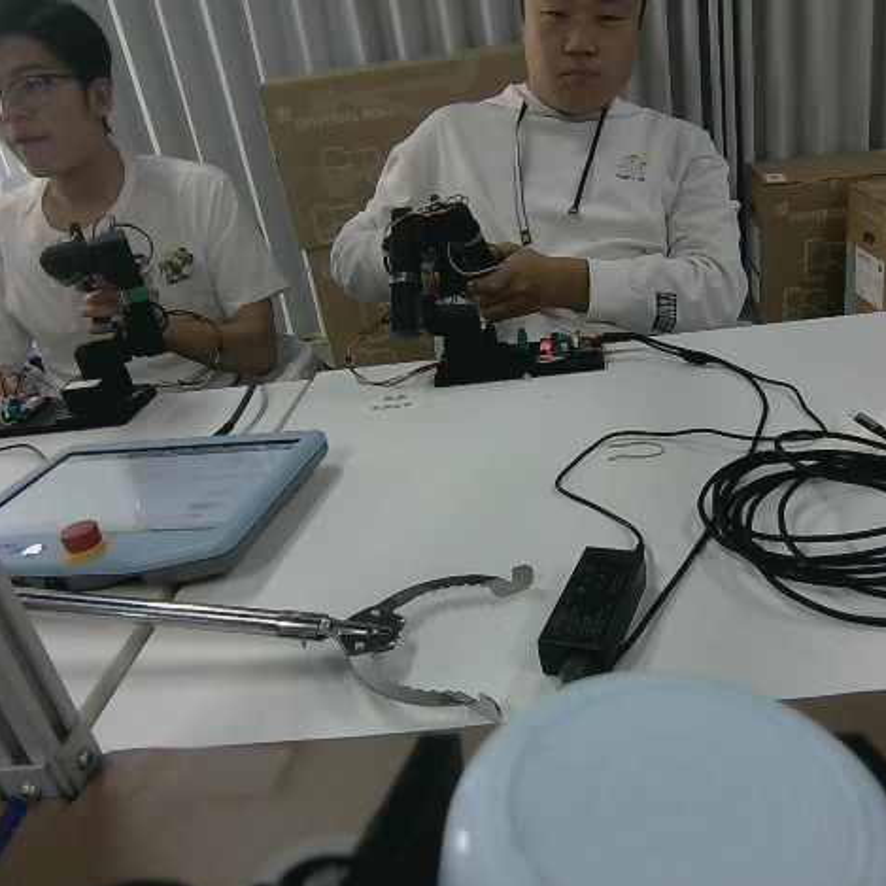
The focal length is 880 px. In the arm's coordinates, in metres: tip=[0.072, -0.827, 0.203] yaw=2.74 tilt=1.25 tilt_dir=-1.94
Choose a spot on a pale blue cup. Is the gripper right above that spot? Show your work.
Pale blue cup: pixel (677, 796)
Spot straight below the gripper: below the image
Error right in the image ≈ 0.005 m
Error up in the image ≈ -0.036 m (as if seen from straight overhead; perspective puts the point's pixel above the landing spot)
Image right, in the arm's axes = (cos(yaw), sin(yaw)) = (cos(2.74), sin(2.74)) = (-0.920, 0.391)
Image up, in the arm's axes = (-sin(yaw), cos(yaw)) = (-0.391, -0.920)
Move = error right × image right + error up × image up = 0.005 × (-0.920, 0.391) + (-0.036) × (-0.391, -0.920) = (0.009, 0.035) m
New position = tip + move = (0.072, -0.827) + (0.009, 0.035) = (0.081, -0.792) m
Length of the move = √(0.009² + 0.035²) = 0.036 m
Lined up (within 0.02 m)? 0.036 ≥ 0.02, so no
